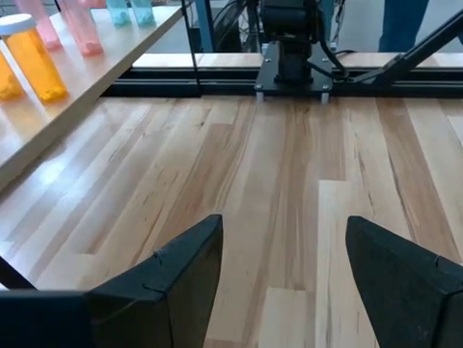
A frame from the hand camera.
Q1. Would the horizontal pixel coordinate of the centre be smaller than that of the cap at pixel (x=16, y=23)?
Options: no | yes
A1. no

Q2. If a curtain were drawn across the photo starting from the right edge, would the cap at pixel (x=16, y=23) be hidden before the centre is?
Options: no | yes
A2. no

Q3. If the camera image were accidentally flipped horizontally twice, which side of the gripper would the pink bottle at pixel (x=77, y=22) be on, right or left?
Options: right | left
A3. left

